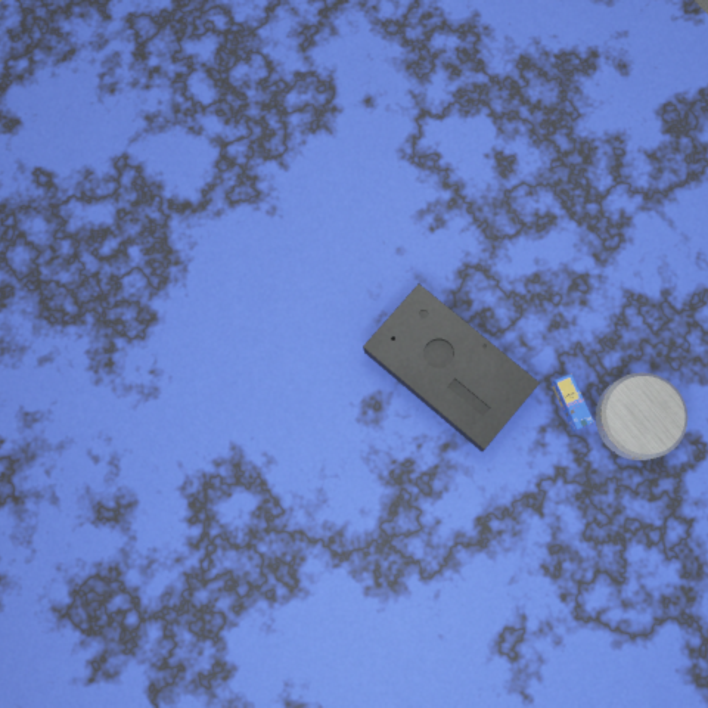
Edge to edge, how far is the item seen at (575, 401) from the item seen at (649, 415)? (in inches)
0.2

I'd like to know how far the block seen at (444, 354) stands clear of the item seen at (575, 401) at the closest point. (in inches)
0.6

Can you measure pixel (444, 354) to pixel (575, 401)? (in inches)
5.5

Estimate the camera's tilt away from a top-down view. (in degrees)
12

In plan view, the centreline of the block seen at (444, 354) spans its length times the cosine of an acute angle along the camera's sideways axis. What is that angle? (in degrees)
41

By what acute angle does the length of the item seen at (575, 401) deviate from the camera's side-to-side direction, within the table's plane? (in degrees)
68

